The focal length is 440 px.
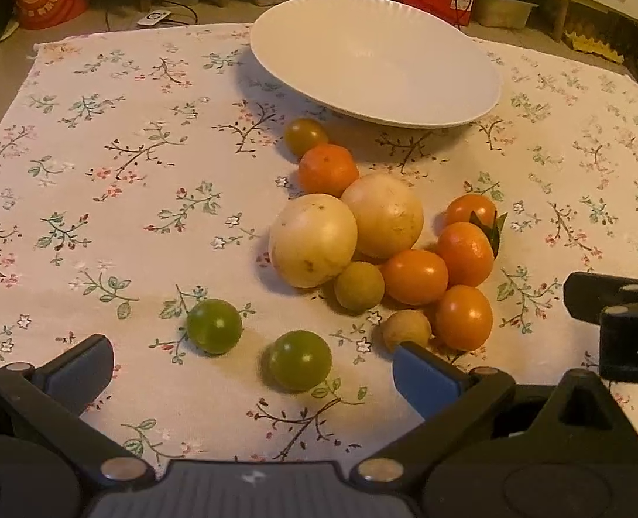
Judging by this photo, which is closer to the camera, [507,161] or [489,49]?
[507,161]

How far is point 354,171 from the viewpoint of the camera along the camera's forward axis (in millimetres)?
267

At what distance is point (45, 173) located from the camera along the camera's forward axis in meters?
0.265

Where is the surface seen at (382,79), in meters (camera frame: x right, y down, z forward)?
(0.059, -0.155, 0.359)

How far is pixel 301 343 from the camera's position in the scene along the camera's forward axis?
0.204 meters

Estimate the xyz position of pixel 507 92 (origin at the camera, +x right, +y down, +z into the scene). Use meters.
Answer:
(0.192, -0.160, 0.380)

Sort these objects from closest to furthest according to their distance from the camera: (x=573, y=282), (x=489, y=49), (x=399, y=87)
(x=573, y=282) → (x=399, y=87) → (x=489, y=49)

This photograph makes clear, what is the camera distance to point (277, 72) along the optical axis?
0.956ft

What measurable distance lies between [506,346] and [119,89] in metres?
0.348

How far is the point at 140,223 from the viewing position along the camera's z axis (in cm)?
25.4

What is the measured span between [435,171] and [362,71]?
0.122 metres

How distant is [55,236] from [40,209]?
0.029 m

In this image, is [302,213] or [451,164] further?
[451,164]

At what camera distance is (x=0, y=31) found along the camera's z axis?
3.019ft

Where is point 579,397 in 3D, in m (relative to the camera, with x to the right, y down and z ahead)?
(0.061, 0.032, 0.084)

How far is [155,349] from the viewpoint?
0.213 metres

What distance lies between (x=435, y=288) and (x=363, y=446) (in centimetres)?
9.1

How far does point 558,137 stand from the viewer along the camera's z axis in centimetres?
35.0

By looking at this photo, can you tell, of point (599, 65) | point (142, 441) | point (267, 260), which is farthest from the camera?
point (599, 65)

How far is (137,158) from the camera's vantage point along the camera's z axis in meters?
0.282

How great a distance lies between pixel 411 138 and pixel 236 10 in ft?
3.191

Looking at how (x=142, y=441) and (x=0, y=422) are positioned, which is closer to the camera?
(x=0, y=422)

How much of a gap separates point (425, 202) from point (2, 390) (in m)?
0.271
